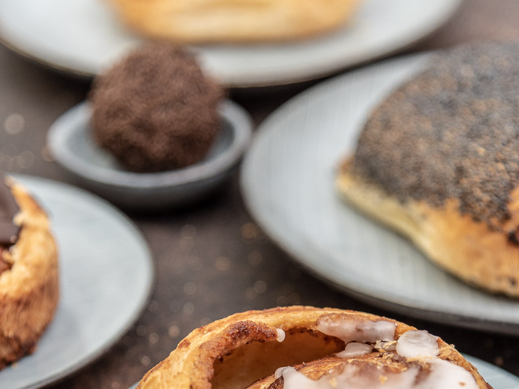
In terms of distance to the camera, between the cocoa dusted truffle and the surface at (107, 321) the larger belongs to the cocoa dusted truffle.
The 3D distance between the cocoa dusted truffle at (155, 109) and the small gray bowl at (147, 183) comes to 0.03 m.
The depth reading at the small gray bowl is 0.53 m.
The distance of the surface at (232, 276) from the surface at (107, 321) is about 0.07 m.
